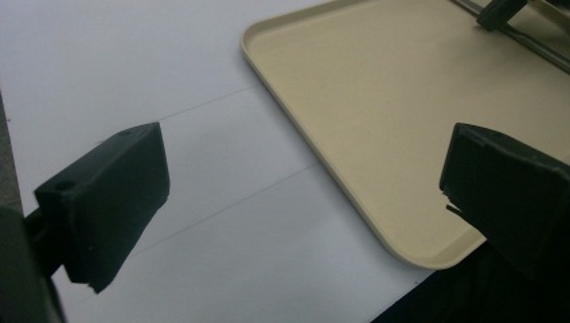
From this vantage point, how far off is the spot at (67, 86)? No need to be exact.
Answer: 25 cm
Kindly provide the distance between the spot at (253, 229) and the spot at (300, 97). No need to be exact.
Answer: 13 cm
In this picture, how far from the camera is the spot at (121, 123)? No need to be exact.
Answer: 24 cm
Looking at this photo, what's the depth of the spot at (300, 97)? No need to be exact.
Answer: 28 cm
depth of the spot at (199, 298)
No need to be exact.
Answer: 19 cm
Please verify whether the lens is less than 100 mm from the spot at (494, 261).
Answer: Nope
